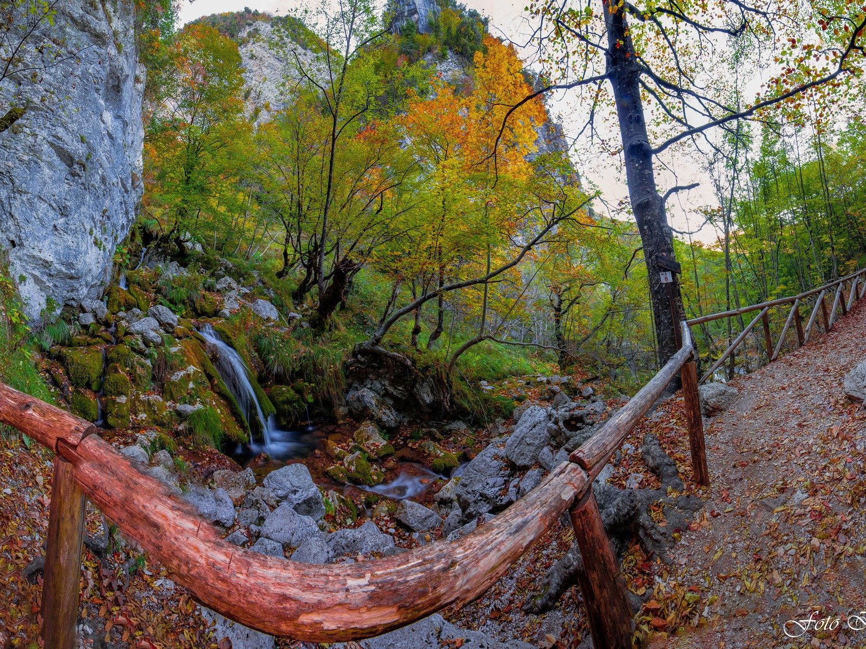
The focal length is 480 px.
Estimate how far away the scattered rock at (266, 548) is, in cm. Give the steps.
Opposite edges: (249, 547), (284, 556)
True size ≈ 33.7 cm
Size in the image = sqrt((284 - 249)^2 + (556 - 547)^2) = 36 px
Depth = focal length * true size / size in the image = 480 * 33.7 / 36 = 449.3 cm
